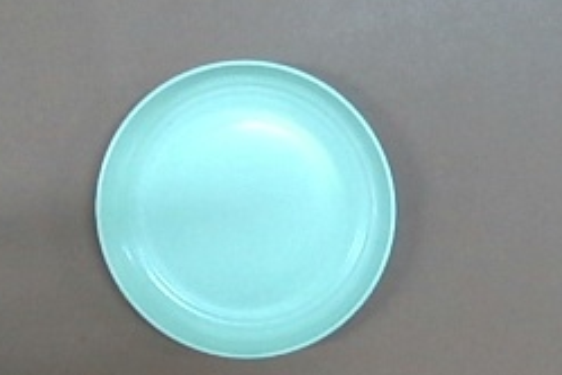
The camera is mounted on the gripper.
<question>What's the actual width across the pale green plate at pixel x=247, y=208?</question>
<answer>My estimate is 19.9 cm.</answer>
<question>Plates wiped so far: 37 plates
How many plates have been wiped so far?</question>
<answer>37 plates</answer>
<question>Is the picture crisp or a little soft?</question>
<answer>A little soft</answer>
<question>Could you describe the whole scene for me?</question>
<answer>A single round, pale mint-green plate sits on a plain grey-brown surface, seen from above. The plate is empty, and light reflects softly off its glossy surface. Nothing else is in view.</answer>
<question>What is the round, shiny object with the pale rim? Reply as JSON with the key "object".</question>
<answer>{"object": "plate"}</answer>
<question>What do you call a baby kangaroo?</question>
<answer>A joey</answer>
